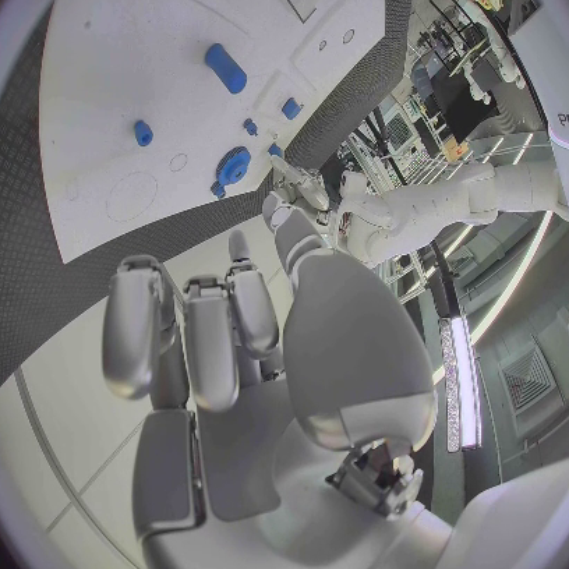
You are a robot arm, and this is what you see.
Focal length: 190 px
Operator: Please tell me the depth of the point at (191,127) as seen from the camera.
1: 15.7 cm 2: 23.6 cm
Robot: 1
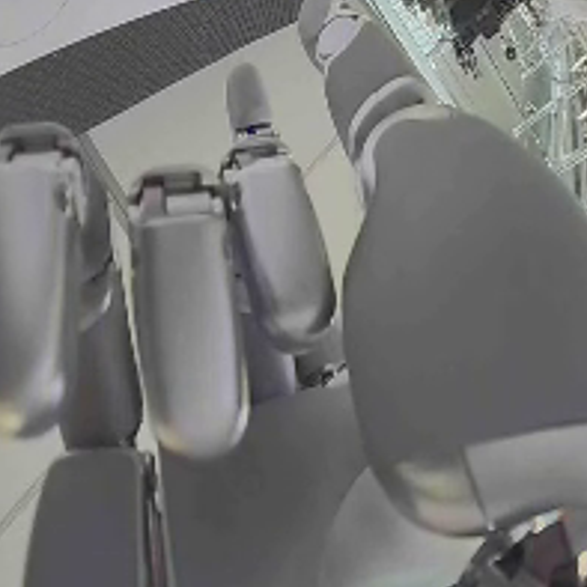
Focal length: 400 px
Operator: Please tell me the depth of the point at (248,10) as seen from the camera.
1: 21.0 cm 2: 10.4 cm 3: 5.2 cm 4: 42.3 cm
Robot: 4
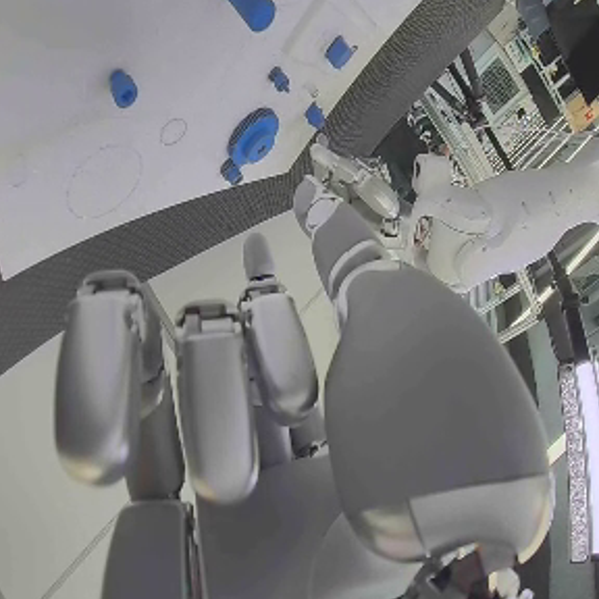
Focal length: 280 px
Operator: Please tell me the depth of the point at (323,17) as seen from the camera.
1: 9.2 cm 2: 19.5 cm 3: 41.1 cm
Robot: 2
